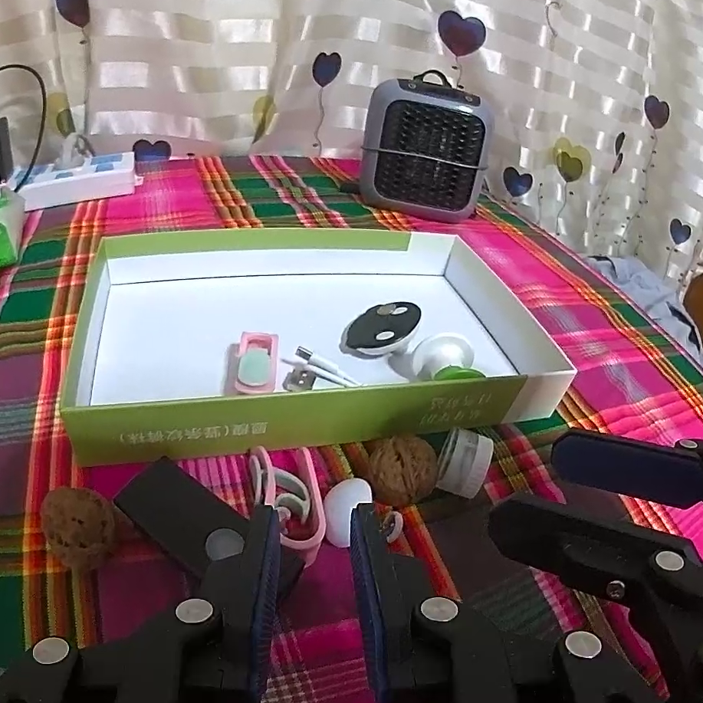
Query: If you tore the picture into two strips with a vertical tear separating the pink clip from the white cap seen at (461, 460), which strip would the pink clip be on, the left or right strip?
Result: left
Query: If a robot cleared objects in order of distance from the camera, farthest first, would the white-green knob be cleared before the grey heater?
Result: no
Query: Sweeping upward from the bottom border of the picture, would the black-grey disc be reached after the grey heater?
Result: no
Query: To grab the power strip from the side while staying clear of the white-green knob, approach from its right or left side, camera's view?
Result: left
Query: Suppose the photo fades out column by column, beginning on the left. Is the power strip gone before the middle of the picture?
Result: yes
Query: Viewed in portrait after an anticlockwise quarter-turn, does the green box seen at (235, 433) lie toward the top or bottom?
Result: bottom
